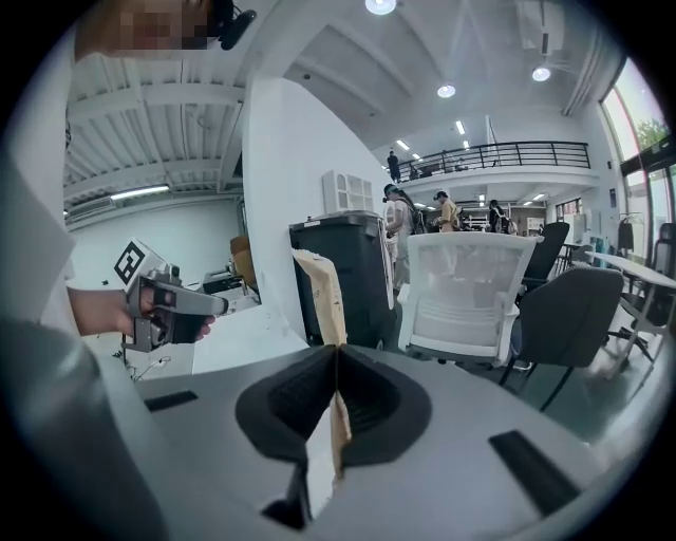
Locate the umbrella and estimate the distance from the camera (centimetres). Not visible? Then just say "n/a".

n/a

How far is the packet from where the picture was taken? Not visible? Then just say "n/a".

About 12.4cm

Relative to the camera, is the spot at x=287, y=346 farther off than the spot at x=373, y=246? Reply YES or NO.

NO

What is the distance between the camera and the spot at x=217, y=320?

About 85.7cm

